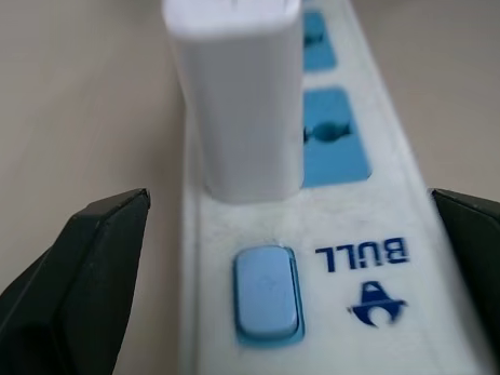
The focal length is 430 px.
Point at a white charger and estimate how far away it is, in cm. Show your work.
Pixel: (235, 62)
Edge pixels: (176, 64), (302, 57)
Size in the image = sqrt((302 - 176)**2 + (64 - 57)**2) = 126 px
Actual size ~ 2.3 cm
Depth = focal length * actual size / size in the image = 430 * 2.3 / 126 = 7.8 cm
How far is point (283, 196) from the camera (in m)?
0.098
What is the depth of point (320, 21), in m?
0.144
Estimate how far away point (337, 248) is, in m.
0.091
